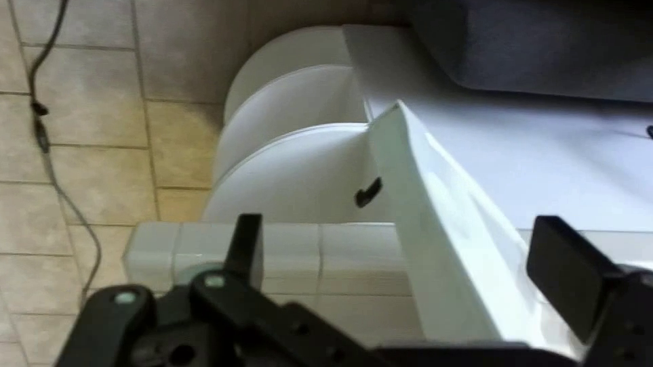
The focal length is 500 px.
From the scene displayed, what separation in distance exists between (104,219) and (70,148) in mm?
273

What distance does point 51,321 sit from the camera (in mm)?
1888

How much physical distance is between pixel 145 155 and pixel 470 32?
3.657 feet

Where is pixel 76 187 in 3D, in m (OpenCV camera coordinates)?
(-0.807, 0.014, 1.571)

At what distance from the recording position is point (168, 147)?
4.953 ft

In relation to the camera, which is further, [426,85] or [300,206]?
[426,85]

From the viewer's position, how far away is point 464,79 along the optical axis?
0.752 meters

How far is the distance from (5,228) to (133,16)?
0.906 m

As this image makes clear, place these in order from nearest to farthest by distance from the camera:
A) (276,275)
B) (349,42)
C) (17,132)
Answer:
(276,275) < (349,42) < (17,132)

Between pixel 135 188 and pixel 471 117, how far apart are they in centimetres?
114.1

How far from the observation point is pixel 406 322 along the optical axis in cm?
58.1

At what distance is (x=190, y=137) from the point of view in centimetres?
149.3

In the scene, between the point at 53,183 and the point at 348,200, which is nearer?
the point at 348,200

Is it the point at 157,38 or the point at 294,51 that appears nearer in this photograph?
the point at 294,51

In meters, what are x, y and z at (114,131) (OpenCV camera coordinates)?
(-0.641, -0.159, 1.472)

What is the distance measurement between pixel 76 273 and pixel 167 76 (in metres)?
0.864

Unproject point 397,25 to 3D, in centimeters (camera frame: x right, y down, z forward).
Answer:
(18.8, -42.6, 134.5)

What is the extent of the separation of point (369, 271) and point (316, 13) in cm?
96.6

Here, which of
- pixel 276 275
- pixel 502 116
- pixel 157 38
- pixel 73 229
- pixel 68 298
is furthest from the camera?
pixel 68 298

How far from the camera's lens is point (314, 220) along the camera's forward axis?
887 mm

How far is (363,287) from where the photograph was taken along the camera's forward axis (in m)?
0.540

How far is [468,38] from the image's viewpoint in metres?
0.726

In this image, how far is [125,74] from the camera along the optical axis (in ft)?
4.524
